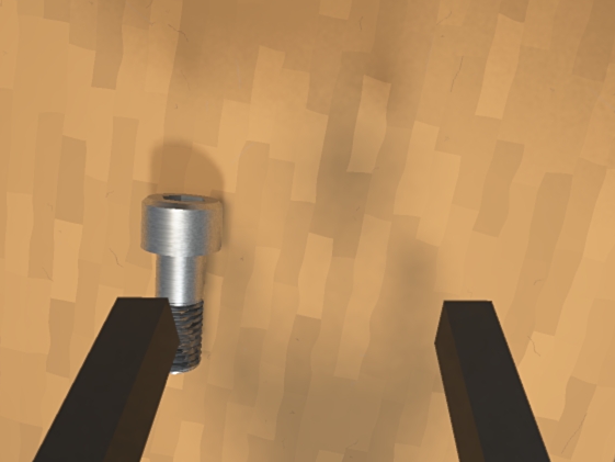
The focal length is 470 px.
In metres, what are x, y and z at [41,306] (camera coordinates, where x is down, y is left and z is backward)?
(0.035, 0.123, -0.232)

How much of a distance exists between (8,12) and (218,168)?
0.353 feet

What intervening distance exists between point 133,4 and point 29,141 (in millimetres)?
75

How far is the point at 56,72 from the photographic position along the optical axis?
21.0cm

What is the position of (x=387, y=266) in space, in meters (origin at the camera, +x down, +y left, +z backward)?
(0.015, -0.035, -0.201)

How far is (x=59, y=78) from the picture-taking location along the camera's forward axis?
21.0 cm

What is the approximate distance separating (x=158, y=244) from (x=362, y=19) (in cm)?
11.8

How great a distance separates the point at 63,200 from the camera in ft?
0.722

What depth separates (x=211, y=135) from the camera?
0.668 feet

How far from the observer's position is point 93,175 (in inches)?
8.48

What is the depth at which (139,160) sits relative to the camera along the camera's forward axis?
211 mm

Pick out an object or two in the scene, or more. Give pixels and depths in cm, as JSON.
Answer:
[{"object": "bolt", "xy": [182, 261], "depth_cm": 19.0}]

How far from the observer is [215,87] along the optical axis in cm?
20.0

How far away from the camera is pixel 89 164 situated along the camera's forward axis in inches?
8.46

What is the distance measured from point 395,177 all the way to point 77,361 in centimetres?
17.3
